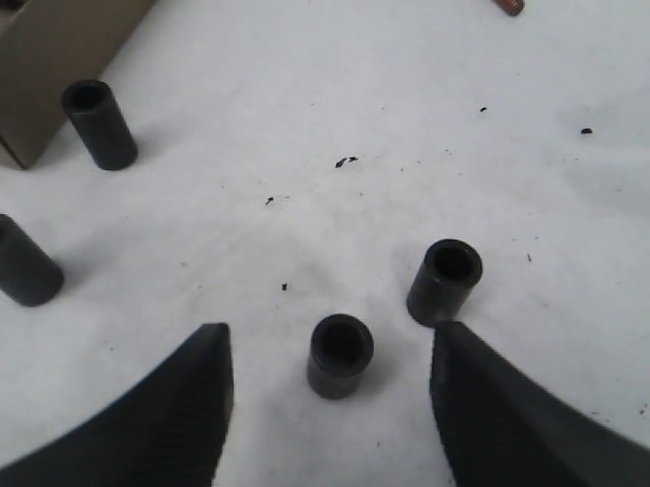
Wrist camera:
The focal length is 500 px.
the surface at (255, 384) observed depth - 6.5 inches
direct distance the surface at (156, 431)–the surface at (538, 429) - 2.1 inches
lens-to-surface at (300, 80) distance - 9.3 inches
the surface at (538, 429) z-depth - 2.8 inches
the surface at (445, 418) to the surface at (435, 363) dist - 0.4 inches
